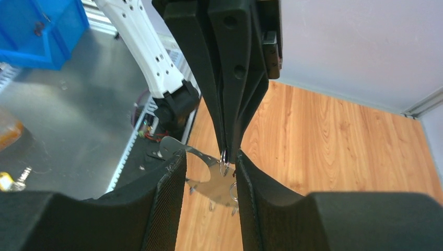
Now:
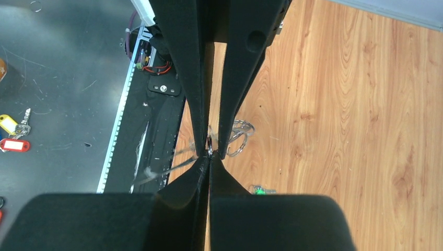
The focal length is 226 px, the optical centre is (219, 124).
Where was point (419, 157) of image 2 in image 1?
hidden
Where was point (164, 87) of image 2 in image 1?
[161, 153]
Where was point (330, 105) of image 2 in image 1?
[317, 175]
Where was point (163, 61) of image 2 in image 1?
[163, 131]
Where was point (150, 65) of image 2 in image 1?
[151, 133]
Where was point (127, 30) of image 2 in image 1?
[135, 104]
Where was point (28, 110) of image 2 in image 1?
[28, 168]
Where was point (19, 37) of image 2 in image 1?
[41, 107]
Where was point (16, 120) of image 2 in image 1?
[14, 178]
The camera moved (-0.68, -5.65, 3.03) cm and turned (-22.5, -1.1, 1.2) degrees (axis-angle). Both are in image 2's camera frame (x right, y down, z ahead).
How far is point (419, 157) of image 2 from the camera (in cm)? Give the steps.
In image 1: hidden, so can't triangulate
Depth by eye ≈ 55.8 cm
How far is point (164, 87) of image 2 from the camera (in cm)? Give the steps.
In image 1: (161, 153)
Lens distortion: small
Without the rotation = (161, 153) rotated by (22.5, 1.1, -1.2) degrees = (164, 64)
Parallax in y = 64 - 87 = -23 px
Pixels from centre = 64 - 124 = -60 px
Depth = (focal length · move down - pixels from centre · move ahead) / parallax = (226 · (-5.65) - (-60) · 3.03) / (-23) = (-1276.9 - (-181.8)) / (-23) = -1095.1 / (-23) = 47.6 cm
